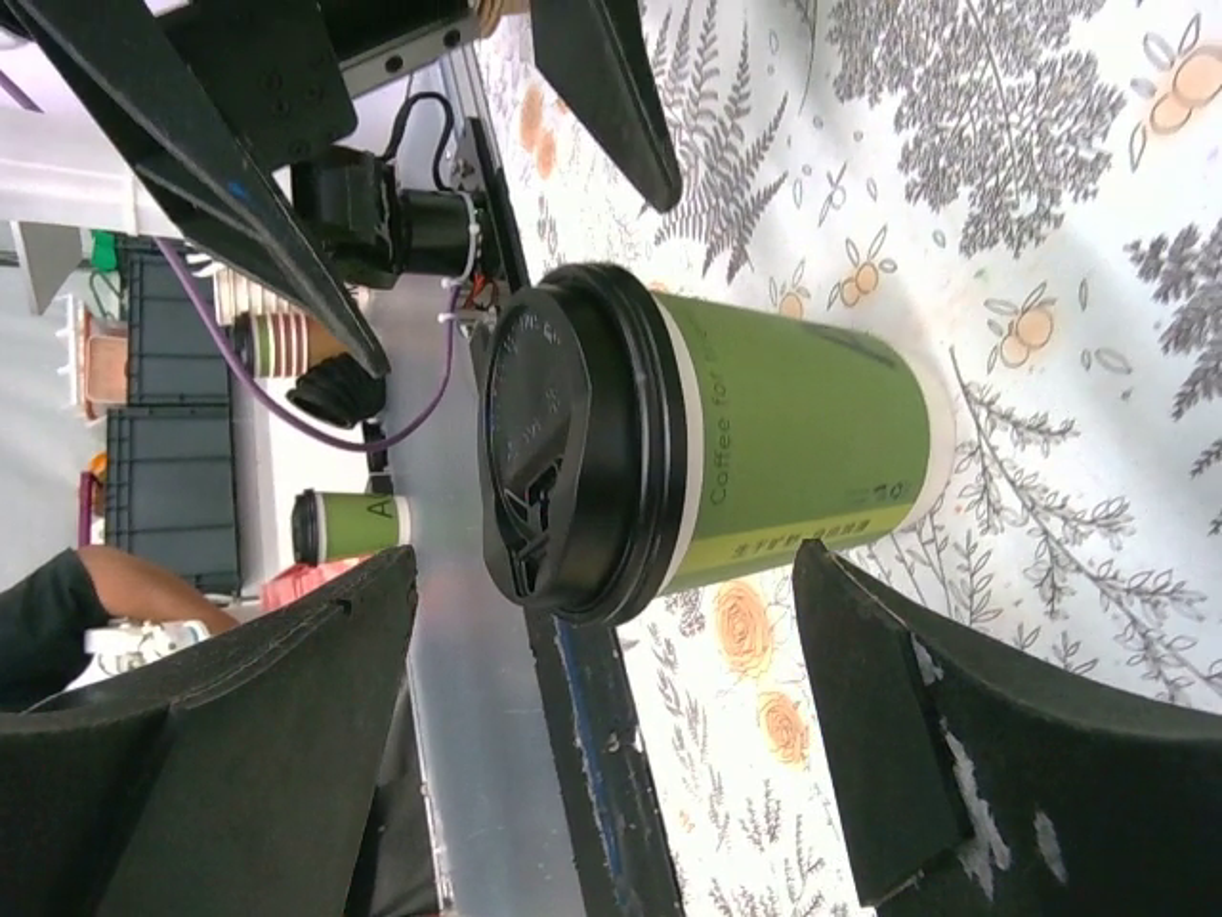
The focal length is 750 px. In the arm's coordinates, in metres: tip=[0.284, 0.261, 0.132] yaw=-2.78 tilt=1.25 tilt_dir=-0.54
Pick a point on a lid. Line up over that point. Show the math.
Lid: pixel (583, 453)
Going straight down, the gripper lands at: (661, 558)
Error right in the picture ≈ -0.003 m
Error up in the picture ≈ 0.021 m
Picture right, in the arm's axes = (cos(yaw), sin(yaw)) = (cos(-2.78), sin(-2.78)) = (-0.935, -0.354)
Picture up, in the arm's axes = (-sin(yaw), cos(yaw)) = (0.354, -0.935)
Move = error right * picture right + error up * picture up = -0.003 * (-0.935, -0.354) + 0.021 * (0.354, -0.935) = (0.010, -0.019) m
New position = tip + move = (0.284, 0.261) + (0.010, -0.019) = (0.294, 0.242) m
Distance to move = sqrt(0.010^2 + (-0.019)^2) = 0.021 m
Lined up to begin with (within 0.02 m)? 0.021 >= 0.02, so no
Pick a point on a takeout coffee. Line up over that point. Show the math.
Takeout coffee: pixel (673, 440)
Going straight down, the gripper lands at: (661, 558)
Error right in the picture ≈ 0.004 m
Error up in the picture ≈ 0.024 m
Picture right, in the arm's axes = (cos(yaw), sin(yaw)) = (cos(-2.78), sin(-2.78)) = (-0.935, -0.354)
Picture up, in the arm's axes = (-sin(yaw), cos(yaw)) = (0.354, -0.935)
Move = error right * picture right + error up * picture up = 0.004 * (-0.935, -0.354) + 0.024 * (0.354, -0.935) = (0.005, -0.024) m
New position = tip + move = (0.284, 0.261) + (0.005, -0.024) = (0.289, 0.237) m
Distance to move = sqrt(0.005^2 + (-0.024)^2) = 0.025 m
Lined up to begin with (within 0.02 m)? 0.025 >= 0.02, so no
